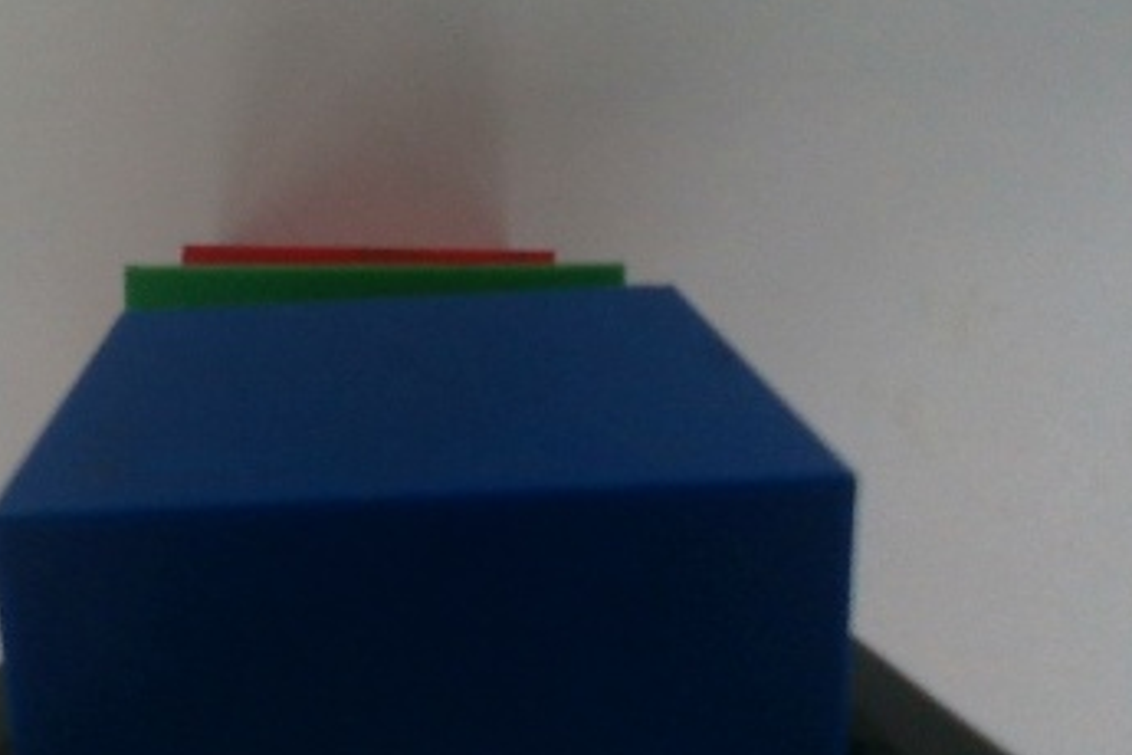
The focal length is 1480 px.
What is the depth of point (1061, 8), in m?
0.240
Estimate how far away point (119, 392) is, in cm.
12.5
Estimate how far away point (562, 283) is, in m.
0.216
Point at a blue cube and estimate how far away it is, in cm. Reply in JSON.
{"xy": [421, 536], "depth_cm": 9.6}
